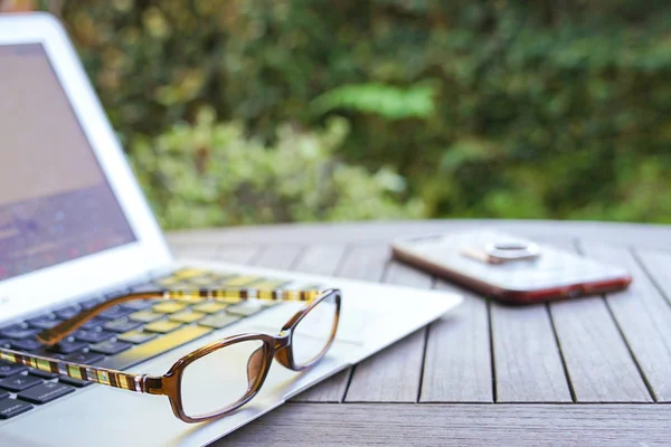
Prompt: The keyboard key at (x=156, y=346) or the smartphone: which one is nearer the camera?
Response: The keyboard key is in front.

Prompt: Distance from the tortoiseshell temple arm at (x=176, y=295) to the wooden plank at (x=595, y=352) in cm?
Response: That's roughly 20 centimetres.

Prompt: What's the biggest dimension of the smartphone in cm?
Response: Around 13 centimetres, longest side.

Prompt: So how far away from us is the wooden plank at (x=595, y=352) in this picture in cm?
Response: It's 54 centimetres away.

